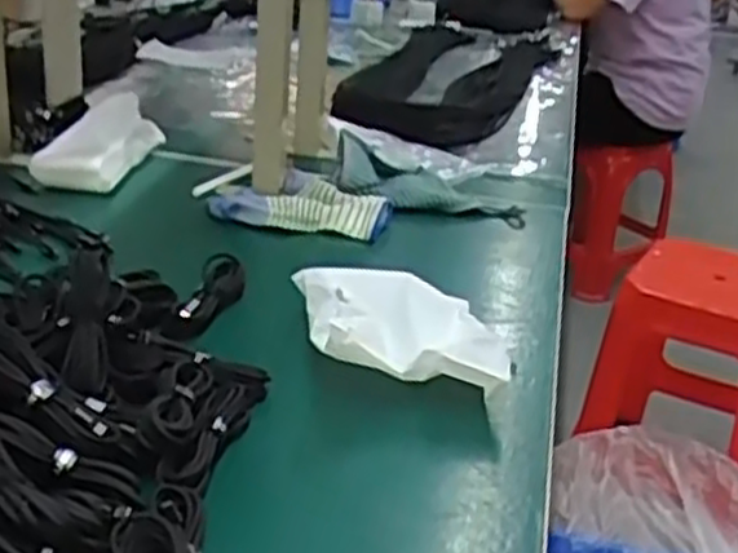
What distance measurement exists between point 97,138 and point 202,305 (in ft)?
1.07

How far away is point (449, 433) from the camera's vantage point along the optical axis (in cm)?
69.8

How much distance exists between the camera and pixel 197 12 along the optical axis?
1.77m

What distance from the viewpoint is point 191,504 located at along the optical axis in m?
0.59

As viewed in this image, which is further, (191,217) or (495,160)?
(495,160)

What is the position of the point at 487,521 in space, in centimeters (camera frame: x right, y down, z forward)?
(7.6, 15.7, 61.9)

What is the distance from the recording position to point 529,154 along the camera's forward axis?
4.311ft

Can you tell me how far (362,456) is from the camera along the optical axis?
2.244ft

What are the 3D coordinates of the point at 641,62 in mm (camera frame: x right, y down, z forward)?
(564, -443, 1987)

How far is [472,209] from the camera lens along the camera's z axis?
43.83 inches

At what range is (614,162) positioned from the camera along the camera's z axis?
95.12 inches

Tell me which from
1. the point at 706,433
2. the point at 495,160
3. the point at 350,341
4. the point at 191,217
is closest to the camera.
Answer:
the point at 350,341

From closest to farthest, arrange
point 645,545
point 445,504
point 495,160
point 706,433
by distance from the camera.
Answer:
point 445,504 → point 495,160 → point 645,545 → point 706,433

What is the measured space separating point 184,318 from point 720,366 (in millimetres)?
1488

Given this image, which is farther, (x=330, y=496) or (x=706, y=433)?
(x=706, y=433)

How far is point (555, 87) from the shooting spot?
1506 millimetres

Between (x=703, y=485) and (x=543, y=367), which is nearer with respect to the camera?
(x=543, y=367)

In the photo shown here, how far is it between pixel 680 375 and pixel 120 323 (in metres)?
1.63

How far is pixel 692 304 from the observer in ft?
5.76

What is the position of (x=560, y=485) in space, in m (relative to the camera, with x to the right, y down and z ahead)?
(0.297, 0.324, 1.497)

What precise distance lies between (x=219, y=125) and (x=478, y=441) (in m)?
0.88

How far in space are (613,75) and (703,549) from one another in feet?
3.46

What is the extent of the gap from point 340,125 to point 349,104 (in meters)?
0.19
